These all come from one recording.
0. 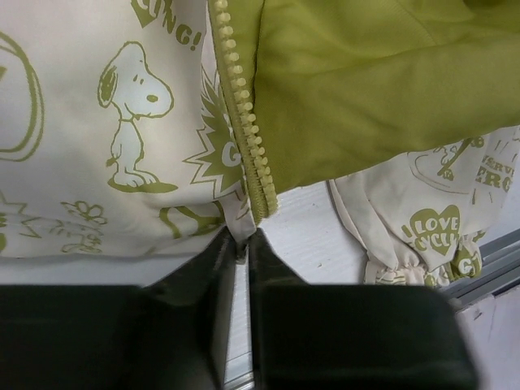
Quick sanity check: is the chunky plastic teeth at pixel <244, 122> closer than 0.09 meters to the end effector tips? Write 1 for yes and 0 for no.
1
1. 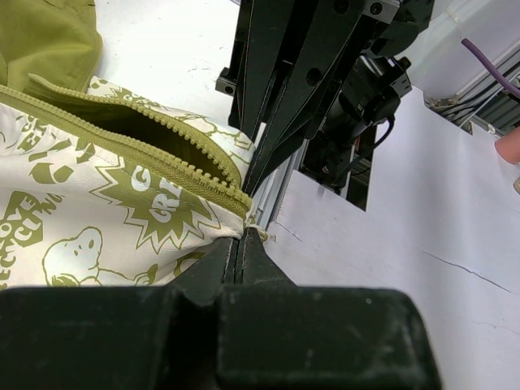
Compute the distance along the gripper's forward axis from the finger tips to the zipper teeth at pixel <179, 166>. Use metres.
0.014 meters
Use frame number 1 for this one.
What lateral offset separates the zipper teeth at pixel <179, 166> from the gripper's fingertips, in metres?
0.026 meters left
